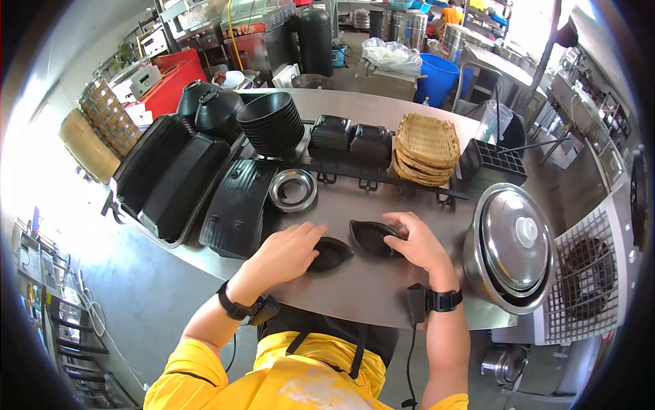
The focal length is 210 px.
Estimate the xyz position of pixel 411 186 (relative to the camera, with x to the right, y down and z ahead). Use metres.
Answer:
(0.200, -0.029, 0.465)

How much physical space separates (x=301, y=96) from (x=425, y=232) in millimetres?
641

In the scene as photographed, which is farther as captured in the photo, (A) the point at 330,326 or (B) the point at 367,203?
(A) the point at 330,326

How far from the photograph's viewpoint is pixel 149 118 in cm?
126.2

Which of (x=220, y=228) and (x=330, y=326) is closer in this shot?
(x=220, y=228)

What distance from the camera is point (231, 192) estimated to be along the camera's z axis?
398mm

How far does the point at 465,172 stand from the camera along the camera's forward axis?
0.445 metres

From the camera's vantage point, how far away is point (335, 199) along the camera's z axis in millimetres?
477

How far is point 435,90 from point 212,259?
7.095ft

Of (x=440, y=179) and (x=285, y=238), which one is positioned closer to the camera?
(x=285, y=238)

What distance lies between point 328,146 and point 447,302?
0.414m

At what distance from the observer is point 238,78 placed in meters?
1.511

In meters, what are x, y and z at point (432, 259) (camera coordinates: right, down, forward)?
(0.171, 0.098, 0.300)

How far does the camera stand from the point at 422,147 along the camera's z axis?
1.416 ft

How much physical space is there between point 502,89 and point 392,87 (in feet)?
3.293

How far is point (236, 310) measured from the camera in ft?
0.887

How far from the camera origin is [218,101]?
48.6cm

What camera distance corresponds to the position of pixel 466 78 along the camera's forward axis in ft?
4.365

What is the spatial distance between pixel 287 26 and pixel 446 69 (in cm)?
170.2

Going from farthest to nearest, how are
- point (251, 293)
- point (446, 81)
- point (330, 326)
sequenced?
point (446, 81) → point (330, 326) → point (251, 293)

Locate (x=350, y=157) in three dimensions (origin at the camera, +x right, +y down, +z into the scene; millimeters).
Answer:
(57, -100, 494)

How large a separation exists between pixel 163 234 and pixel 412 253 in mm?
510

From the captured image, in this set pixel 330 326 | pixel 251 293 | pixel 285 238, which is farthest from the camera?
pixel 330 326
